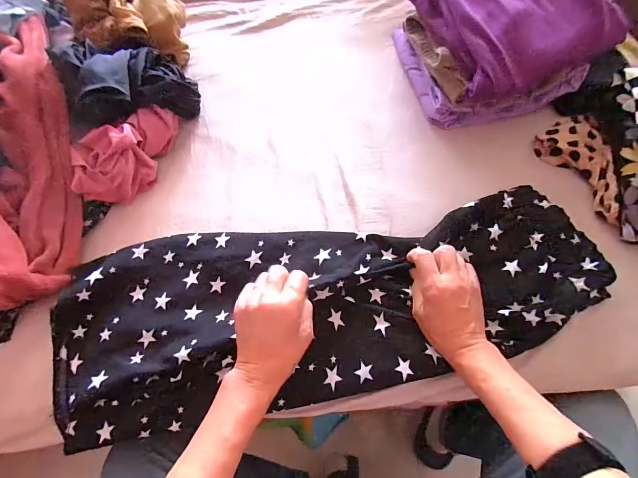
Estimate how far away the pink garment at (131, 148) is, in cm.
54.9
